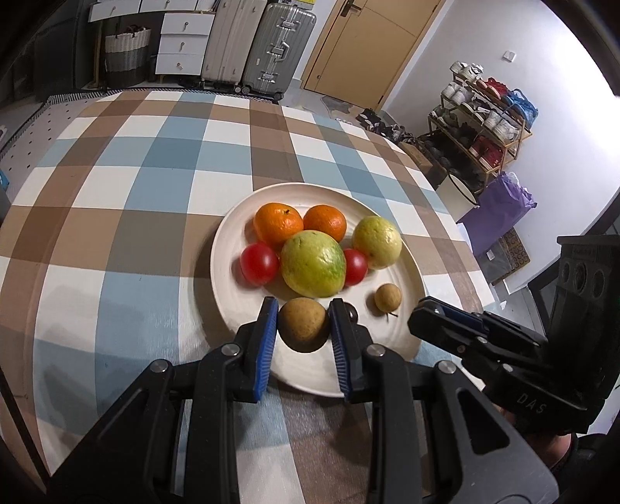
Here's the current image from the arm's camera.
Is the red tomato located at (259, 261) thinner than 6 centimetres in width?
a) Yes
b) No
a)
camera frame: the location of the red tomato located at (259, 261) relative to the cream plate located at (304, 371), as left/right, up/down, forward/back distances?
a) 3 centimetres to the right, 8 centimetres down and 2 centimetres forward
b) 3 centimetres to the left, 8 centimetres up and 2 centimetres forward
c) 3 centimetres to the right, 8 centimetres up and 2 centimetres forward
d) 3 centimetres to the left, 8 centimetres down and 2 centimetres forward
b)
